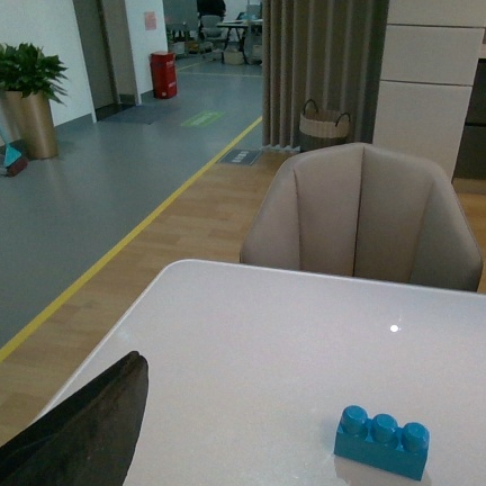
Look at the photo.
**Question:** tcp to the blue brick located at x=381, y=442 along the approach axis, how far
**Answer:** 23.0 cm

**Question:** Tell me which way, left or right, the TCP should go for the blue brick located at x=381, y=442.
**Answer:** Right

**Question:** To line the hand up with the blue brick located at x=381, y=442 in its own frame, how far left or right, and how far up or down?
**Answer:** 8.6 cm to the right and 30.3 cm down

